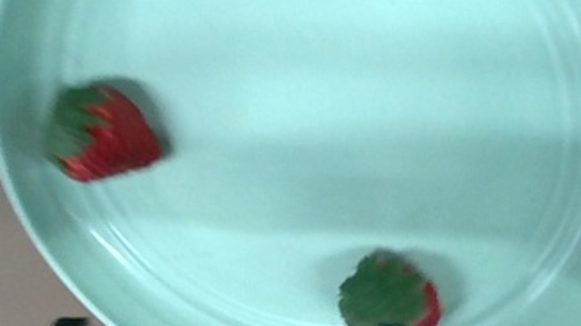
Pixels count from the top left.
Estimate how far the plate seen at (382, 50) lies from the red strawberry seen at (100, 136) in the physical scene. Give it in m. 0.090 m
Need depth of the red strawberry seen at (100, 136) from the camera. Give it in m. 0.215 m
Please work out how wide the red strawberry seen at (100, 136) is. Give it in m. 0.031 m
